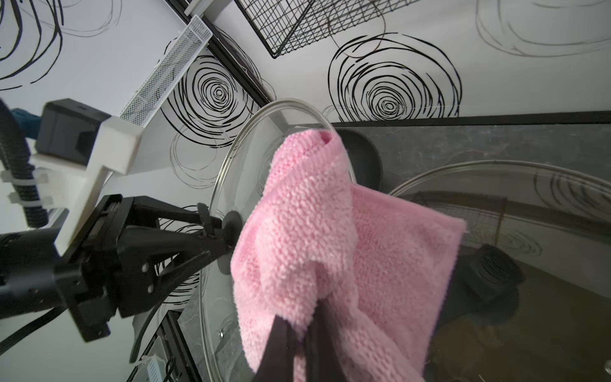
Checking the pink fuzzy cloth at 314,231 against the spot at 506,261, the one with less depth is the pink fuzzy cloth at 314,231.
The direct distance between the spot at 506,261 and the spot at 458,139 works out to 30 cm.
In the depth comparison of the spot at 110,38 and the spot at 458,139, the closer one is the spot at 458,139.
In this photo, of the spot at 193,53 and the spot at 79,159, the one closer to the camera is the spot at 79,159.
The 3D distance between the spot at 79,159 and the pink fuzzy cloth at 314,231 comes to 16 cm.
